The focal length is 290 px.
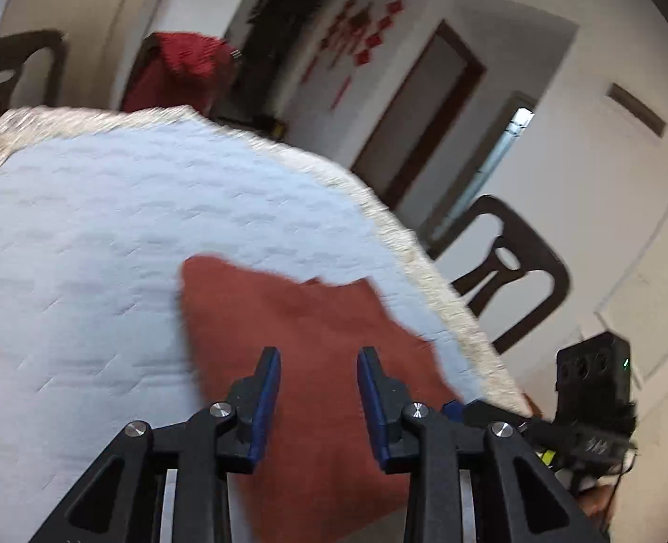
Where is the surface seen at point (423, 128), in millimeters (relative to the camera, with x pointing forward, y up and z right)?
(2682, 1492, 951)

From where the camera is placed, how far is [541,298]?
23.69 inches

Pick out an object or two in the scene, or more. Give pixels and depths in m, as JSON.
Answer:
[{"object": "rust-red knit garment", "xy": [302, 355], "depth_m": 0.196}, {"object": "white quilted table cover", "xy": [85, 237], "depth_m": 0.181}]

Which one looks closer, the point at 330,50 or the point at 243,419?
the point at 243,419

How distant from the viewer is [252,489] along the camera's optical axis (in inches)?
4.79

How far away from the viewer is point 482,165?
2388mm

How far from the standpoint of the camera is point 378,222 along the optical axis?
1.649 ft

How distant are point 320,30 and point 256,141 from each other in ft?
10.255

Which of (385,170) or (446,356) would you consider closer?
(446,356)

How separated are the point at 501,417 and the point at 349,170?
247.2cm

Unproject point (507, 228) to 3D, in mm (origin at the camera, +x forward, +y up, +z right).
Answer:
(692, 120, 479)

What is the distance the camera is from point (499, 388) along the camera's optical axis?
12.98 inches

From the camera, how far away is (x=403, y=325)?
0.320m

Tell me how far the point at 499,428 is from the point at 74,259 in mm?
277

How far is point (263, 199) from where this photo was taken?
1.211 feet

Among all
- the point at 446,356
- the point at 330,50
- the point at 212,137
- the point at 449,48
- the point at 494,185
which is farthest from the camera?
the point at 330,50

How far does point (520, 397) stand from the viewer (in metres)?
0.346

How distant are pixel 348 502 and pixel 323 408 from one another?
0.064 m
